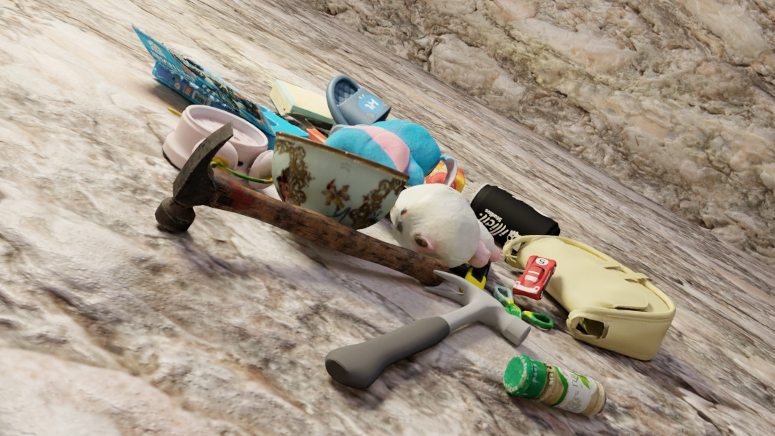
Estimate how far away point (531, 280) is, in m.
0.90
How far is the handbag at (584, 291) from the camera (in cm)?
97.9
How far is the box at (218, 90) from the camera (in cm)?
98.9
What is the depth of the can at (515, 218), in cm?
111.4
